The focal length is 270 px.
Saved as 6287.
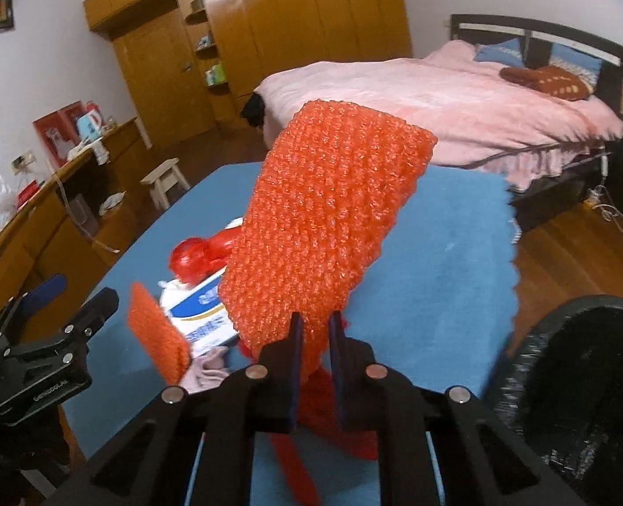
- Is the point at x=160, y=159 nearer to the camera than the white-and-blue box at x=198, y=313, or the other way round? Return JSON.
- {"estimate": "white-and-blue box at x=198, y=313"}
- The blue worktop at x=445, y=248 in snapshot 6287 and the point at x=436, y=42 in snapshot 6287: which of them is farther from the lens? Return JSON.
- {"estimate": "point at x=436, y=42 in snapshot 6287"}
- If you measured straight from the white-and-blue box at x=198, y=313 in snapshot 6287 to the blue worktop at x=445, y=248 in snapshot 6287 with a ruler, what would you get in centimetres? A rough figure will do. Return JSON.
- {"estimate_cm": 26}
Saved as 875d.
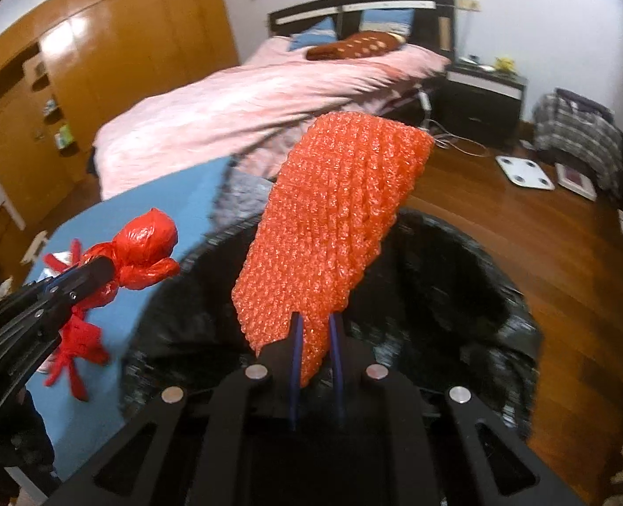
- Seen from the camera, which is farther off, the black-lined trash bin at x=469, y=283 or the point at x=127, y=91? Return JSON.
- {"estimate": "point at x=127, y=91"}
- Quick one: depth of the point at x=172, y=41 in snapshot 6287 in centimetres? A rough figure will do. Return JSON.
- {"estimate_cm": 226}
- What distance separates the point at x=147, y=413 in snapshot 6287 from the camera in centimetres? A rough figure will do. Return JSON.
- {"estimate_cm": 5}
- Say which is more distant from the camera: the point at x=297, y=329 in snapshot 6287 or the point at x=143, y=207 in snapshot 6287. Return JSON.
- {"estimate": "point at x=143, y=207 in snapshot 6287"}
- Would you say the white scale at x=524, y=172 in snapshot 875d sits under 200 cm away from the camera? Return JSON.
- {"estimate": true}
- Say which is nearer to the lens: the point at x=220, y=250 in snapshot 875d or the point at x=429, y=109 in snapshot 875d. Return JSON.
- {"estimate": "point at x=220, y=250 in snapshot 875d"}
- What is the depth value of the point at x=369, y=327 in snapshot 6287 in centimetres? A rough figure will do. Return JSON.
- {"estimate_cm": 23}
